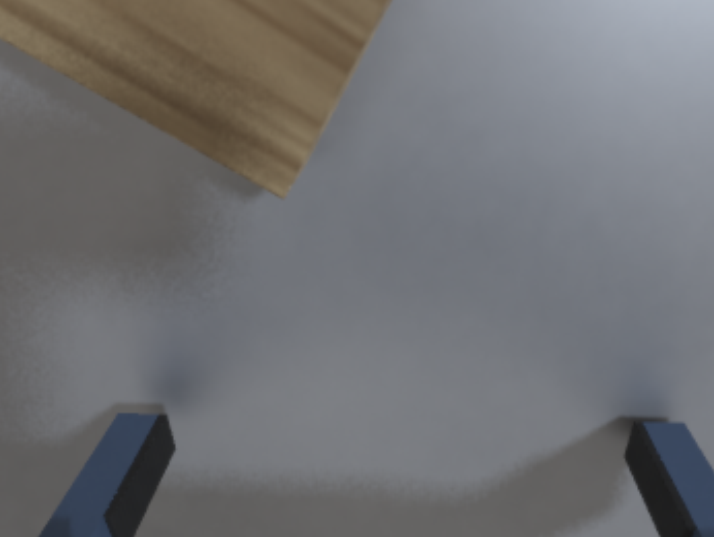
(1) i need the depth for pixel (651, 366)
A) 11.0 centimetres B) 6.8 centimetres
Solution: A
(2) What distance separates the block at (192, 19) from pixel (234, 356)?
A) 9.7 centimetres B) 6.7 centimetres
Solution: B
(3) Going by depth from the camera, is pixel (98, 133) the nearer one relative to the block at (192, 19)?
A) No B) Yes
Solution: A
(4) If I drew a straight line from pixel (69, 135) to pixel (275, 224), how long would it be?
A) 3.7 centimetres B) 2.0 centimetres
Solution: A
(5) Does pixel (554, 62) or pixel (234, 356) sit farther from the camera?
A) pixel (554, 62) B) pixel (234, 356)
Solution: B
